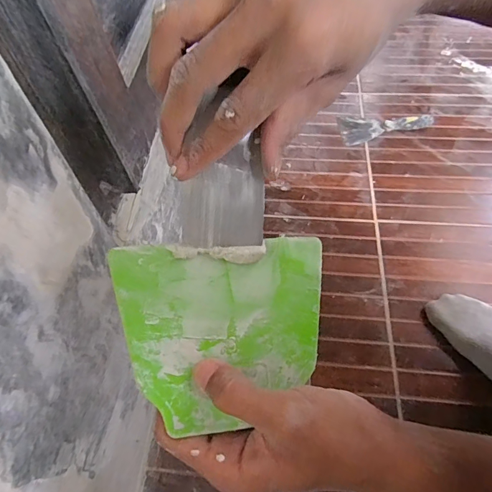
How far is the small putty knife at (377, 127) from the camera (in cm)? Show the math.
Opposite edges: (337, 125), (434, 122)
Actual size across the line of sight ≈ 22.0 cm
Apparent size = sqrt((434 - 337)^2 + (125 - 122)^2) = 97 px
Focal length ≈ 370 px
Depth = focal length * actual size / apparent size = 370 * 22.0 / 97 = 83.9 cm
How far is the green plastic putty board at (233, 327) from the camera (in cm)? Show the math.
Opposite edges: (113, 288), (321, 288)
Actual size across the line of sight ≈ 11.8 cm
Apparent size = 321 - 113 = 208 px
Depth = focal length * actual size / apparent size = 370 * 11.8 / 208 = 21.0 cm
